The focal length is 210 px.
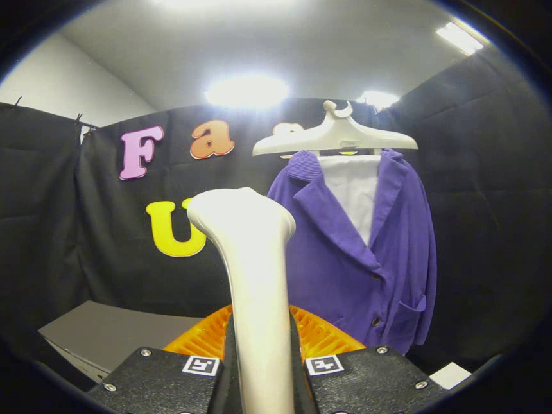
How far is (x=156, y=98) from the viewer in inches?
83.18

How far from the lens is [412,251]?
0.35m

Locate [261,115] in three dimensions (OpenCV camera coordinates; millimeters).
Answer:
(-69, -554, 1017)

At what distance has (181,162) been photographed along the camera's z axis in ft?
3.04

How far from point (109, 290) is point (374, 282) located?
3.885 ft

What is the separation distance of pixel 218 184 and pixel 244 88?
2.17 meters

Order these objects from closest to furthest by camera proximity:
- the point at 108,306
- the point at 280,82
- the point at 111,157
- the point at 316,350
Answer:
the point at 316,350
the point at 108,306
the point at 111,157
the point at 280,82

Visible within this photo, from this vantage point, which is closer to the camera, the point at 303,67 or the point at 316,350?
the point at 316,350

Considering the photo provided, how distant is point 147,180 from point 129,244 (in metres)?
0.37

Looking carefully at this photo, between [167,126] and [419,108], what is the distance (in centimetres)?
127.7

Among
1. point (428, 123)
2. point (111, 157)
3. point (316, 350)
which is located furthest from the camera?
point (111, 157)

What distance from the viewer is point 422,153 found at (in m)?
0.79

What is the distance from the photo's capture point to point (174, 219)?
2.917 ft

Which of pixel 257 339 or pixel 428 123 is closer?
pixel 257 339

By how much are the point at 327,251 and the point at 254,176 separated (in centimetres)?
68.3

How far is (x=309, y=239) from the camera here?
366 millimetres

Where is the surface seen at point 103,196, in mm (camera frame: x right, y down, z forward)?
(-887, -74, 818)

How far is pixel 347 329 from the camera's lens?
340 millimetres

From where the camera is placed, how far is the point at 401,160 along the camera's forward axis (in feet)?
1.24

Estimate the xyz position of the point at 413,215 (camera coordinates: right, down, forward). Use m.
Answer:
(0.280, 0.017, 0.362)

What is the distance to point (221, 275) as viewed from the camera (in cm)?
89.4

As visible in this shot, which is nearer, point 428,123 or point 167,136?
point 428,123

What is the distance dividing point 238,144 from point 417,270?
0.93 m
